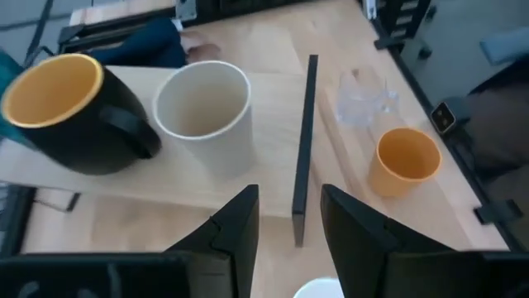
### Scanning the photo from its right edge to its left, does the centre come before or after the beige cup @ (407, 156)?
After.

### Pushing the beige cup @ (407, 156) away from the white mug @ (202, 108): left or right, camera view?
Right.

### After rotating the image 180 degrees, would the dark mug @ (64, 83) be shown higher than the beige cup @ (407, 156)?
No.

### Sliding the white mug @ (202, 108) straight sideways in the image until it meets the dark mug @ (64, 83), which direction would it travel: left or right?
Left.

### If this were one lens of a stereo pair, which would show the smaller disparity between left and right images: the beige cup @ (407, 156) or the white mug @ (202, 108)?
The beige cup.

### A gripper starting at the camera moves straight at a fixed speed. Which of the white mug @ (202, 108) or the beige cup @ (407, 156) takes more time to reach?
The beige cup.

